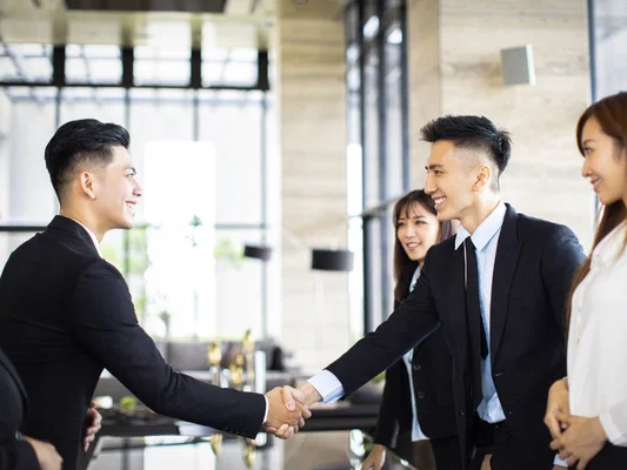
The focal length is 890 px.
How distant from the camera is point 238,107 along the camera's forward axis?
16492mm

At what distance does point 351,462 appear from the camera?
330 cm

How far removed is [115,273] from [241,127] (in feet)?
46.8

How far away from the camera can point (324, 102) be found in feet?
40.5

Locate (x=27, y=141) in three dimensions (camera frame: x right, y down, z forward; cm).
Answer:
(-517, -169, 1621)

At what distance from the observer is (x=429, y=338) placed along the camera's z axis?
3548mm

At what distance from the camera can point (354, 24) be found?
11884 millimetres

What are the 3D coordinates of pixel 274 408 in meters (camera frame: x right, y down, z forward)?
(-0.15, 0.65, 3.34)

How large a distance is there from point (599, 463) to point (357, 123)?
10.2m

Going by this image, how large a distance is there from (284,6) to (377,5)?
1986 mm

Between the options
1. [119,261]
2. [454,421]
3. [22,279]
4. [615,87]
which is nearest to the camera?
[22,279]

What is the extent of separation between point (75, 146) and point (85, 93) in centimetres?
1387

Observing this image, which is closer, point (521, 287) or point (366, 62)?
point (521, 287)

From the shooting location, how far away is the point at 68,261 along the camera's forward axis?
2.47 meters

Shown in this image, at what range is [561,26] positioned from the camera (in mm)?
6567

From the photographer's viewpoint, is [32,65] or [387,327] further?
[32,65]

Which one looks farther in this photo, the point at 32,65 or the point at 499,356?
the point at 32,65

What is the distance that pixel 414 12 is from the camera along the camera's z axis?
7.17m

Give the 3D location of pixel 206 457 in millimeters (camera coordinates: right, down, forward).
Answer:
(-417, 868, 3479)

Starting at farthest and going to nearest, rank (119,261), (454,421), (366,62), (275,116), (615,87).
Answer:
1. (119,261)
2. (275,116)
3. (366,62)
4. (615,87)
5. (454,421)

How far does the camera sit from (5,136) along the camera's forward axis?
1609cm

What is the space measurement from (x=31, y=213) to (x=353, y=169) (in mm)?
6898

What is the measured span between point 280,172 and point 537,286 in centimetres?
962
